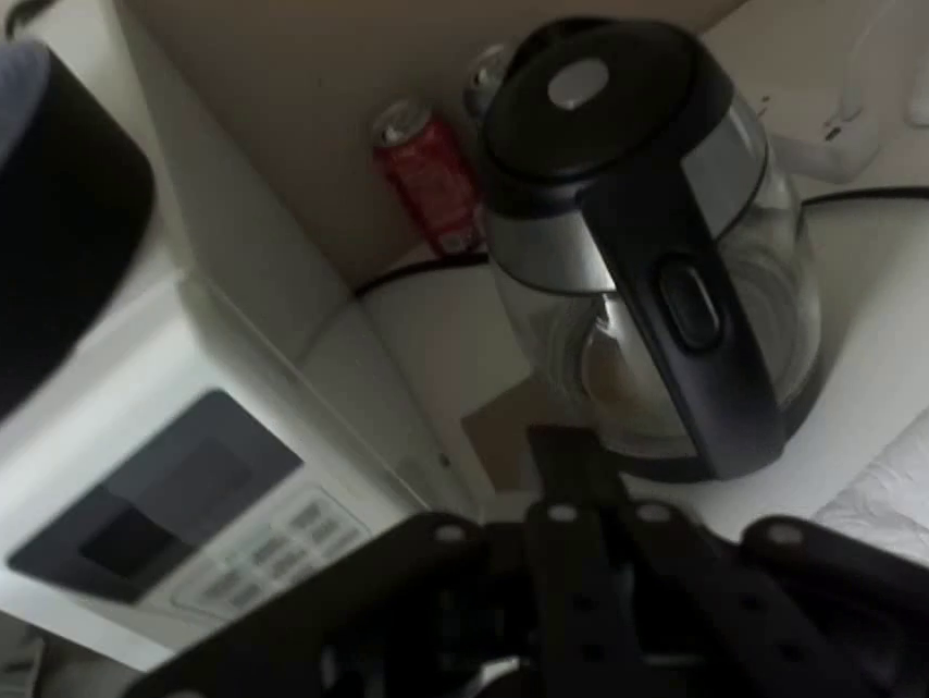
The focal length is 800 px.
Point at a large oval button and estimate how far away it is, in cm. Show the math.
Pixel: (685, 297)
Edges: (669, 259), (708, 349)
Apparent size = sqrt((708 - 669)^2 + (349 - 259)^2) = 98 px
Physical size: about 3.8 cm
Depth = focal length * physical size / apparent size = 800 * 3.8 / 98 = 31.0 cm
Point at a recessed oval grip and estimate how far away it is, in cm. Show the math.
Pixel: (642, 216)
Edges: (644, 341), (737, 299)
Apparent size = sqrt((737 - 644)^2 + (341 - 299)^2) = 102 px
Physical size: about 3.7 cm
Depth = focal length * physical size / apparent size = 800 * 3.7 / 102 = 29.0 cm
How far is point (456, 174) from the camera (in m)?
0.609
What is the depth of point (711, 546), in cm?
12.0
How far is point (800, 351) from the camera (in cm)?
39.6
